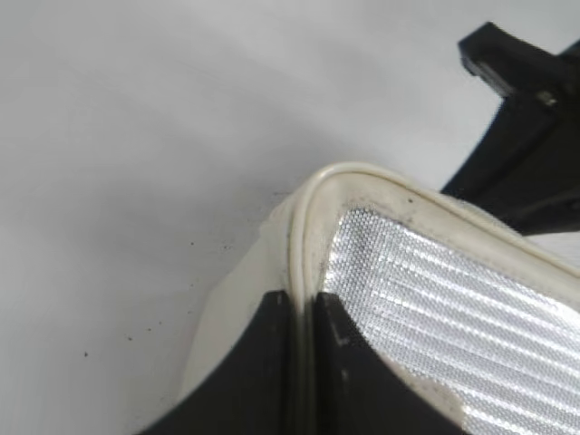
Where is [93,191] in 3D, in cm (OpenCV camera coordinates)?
(-10.7, -0.6, 24.5)

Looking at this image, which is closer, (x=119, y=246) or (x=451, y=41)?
(x=119, y=246)

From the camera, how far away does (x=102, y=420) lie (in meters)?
0.215

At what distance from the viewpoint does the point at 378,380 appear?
0.077m

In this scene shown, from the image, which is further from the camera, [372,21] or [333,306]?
[372,21]

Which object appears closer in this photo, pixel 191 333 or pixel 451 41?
pixel 191 333

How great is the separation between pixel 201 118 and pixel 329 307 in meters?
0.196

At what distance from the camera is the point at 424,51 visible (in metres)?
0.347

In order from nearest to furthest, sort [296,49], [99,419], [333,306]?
[333,306], [99,419], [296,49]

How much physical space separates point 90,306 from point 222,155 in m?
0.110

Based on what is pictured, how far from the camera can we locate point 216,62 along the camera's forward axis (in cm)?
29.0

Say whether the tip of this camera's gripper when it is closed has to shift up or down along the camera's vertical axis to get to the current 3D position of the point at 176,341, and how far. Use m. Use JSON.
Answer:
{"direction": "down", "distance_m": 0.037}

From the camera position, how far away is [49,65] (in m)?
0.257

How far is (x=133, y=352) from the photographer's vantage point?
0.229m

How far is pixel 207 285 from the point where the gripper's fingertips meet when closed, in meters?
0.138

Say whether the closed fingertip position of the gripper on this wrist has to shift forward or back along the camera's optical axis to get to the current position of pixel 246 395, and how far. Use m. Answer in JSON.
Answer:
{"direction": "back", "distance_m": 0.048}

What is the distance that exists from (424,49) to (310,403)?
0.313 meters

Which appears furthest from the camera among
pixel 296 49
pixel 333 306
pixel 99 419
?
pixel 296 49

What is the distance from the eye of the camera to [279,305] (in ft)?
0.351

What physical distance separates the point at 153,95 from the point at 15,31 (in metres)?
0.084

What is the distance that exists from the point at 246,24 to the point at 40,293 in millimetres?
209

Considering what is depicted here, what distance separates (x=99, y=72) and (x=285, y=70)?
0.117 metres

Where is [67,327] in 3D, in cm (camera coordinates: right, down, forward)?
(-11.0, 6.2, 22.3)

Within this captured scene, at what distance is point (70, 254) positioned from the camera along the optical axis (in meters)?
0.234

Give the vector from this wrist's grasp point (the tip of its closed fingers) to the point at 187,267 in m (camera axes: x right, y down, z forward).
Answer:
(-0.060, 0.001, 0.128)

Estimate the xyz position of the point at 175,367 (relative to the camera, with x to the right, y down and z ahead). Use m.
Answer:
(-0.059, 0.085, 0.231)

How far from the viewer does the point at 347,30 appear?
0.331 meters
